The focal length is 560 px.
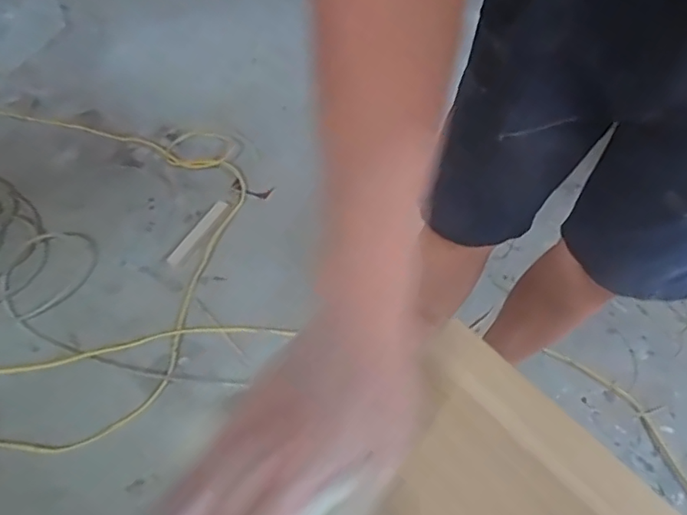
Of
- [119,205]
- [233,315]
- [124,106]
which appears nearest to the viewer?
[233,315]

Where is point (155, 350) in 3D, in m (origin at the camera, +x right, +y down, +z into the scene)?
(-0.376, 0.186, 1.127)

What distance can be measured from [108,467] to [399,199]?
87.5 cm

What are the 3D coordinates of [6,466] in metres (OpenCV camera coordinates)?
(-0.580, 0.360, 0.979)

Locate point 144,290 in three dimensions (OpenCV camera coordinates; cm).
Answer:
(-42.6, 7.0, 120.8)

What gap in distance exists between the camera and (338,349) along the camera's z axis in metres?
0.308

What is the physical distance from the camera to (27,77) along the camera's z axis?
1.635 metres

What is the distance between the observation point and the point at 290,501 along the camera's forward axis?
28.7 cm

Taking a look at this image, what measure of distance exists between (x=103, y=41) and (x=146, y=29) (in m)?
0.144

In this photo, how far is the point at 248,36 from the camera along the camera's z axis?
6.009ft

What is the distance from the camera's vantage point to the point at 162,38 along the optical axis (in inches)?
69.25

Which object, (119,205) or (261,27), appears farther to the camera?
(261,27)

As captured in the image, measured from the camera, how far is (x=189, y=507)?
0.306m

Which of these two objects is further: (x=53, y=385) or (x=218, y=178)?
(x=218, y=178)

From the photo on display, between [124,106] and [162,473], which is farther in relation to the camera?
[124,106]

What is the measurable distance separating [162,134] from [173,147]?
7.1 cm

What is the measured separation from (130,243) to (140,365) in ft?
1.039

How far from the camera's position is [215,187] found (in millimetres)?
1408

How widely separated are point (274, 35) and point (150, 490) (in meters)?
1.446

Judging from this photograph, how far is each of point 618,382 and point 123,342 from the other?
101.5cm

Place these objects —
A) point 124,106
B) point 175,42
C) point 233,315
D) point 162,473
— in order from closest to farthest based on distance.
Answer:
point 162,473, point 233,315, point 124,106, point 175,42

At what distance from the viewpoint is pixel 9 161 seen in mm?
1428

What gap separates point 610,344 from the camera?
1190 millimetres
